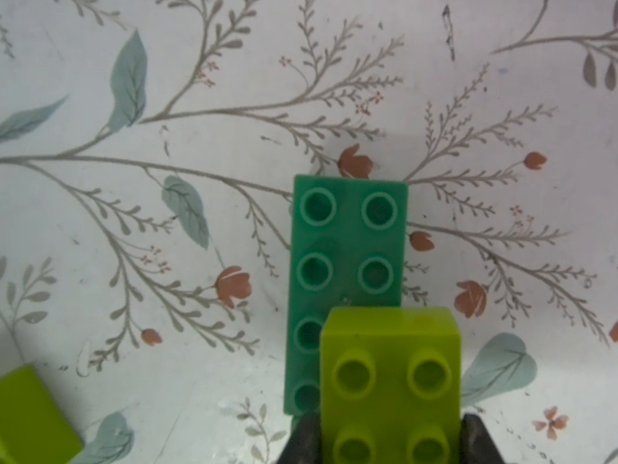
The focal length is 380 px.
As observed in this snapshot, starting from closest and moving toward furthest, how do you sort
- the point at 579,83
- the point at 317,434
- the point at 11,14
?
the point at 317,434
the point at 579,83
the point at 11,14

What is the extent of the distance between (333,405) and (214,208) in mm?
73

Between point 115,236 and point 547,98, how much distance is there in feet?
0.477

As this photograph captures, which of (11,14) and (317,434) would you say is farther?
(11,14)

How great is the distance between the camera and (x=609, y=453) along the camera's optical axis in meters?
0.116

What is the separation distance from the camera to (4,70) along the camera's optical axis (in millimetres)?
140

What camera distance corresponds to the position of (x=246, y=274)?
5.22 inches

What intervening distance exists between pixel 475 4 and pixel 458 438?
0.116 meters

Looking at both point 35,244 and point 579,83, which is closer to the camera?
point 579,83

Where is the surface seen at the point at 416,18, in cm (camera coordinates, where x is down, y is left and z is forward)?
(-6.3, -3.4, 11.6)

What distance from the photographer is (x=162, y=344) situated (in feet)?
0.458

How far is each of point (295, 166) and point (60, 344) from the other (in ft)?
0.304

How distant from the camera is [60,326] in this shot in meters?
0.144

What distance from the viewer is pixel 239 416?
138 mm

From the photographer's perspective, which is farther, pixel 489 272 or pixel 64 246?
pixel 64 246

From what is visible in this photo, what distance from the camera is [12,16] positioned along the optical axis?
0.138 meters

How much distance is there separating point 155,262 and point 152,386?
0.038 meters

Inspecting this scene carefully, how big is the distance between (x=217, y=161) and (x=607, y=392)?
15.0cm

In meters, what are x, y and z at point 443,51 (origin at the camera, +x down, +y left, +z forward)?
(-0.054, -0.043, 0.115)

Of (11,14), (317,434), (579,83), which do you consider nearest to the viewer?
(317,434)

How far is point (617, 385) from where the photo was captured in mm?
114

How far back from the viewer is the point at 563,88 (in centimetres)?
10.9

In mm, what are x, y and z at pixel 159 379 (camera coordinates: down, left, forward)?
(45, 47, 141)
